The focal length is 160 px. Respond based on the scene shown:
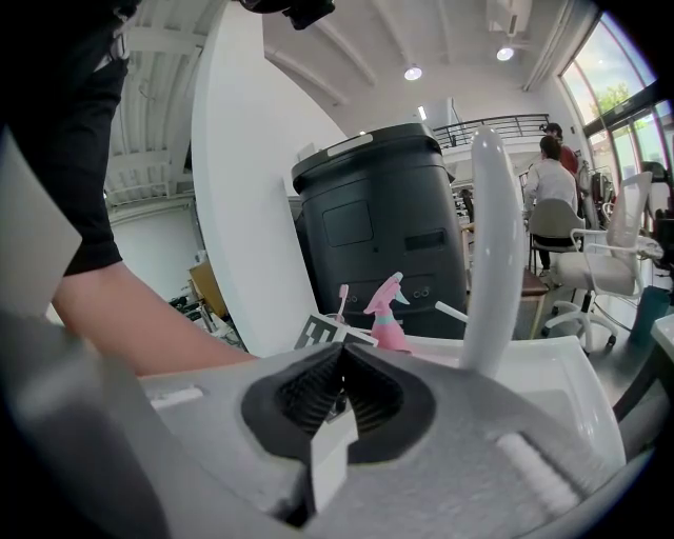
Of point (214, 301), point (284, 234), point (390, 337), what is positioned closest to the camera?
point (390, 337)

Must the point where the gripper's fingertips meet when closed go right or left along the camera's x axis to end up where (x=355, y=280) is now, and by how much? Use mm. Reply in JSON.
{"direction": "right", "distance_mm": 61}

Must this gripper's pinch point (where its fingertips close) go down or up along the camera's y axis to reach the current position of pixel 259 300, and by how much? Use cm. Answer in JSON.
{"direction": "down", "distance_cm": 4.0}

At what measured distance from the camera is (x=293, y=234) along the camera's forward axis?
0.515 m

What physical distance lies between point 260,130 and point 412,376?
0.678 m

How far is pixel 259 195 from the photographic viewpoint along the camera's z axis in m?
0.416

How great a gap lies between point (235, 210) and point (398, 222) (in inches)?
17.65

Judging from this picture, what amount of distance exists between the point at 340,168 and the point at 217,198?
35.2cm

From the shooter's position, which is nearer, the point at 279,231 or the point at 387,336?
the point at 387,336

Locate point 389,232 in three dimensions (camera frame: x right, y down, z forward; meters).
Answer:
(0.145, -0.102, 0.450)

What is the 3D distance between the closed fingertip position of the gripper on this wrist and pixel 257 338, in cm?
39.1

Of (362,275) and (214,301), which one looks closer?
(362,275)

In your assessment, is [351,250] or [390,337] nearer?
[390,337]

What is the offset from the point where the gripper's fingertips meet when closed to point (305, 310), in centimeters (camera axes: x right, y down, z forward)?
(-11.1, 9.9, 43.6)

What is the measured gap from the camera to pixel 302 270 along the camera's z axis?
543 millimetres

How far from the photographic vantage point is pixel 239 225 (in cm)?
37.0

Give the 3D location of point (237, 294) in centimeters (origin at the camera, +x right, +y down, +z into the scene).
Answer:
(-26.0, 7.0, 36.3)

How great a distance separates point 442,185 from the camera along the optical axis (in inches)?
15.35

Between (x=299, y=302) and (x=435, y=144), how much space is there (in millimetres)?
647

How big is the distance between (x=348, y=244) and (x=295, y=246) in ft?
0.576

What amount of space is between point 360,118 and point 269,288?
6265 millimetres

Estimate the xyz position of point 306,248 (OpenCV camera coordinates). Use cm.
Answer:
(-12.5, -6.9, 60.5)

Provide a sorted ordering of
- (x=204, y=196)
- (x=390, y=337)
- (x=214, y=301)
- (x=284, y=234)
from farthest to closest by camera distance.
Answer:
(x=214, y=301) → (x=284, y=234) → (x=204, y=196) → (x=390, y=337)

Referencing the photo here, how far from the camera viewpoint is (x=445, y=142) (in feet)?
12.454

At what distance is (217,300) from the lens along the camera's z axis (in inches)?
45.42

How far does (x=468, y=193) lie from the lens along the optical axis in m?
2.847

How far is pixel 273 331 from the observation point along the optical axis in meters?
0.432
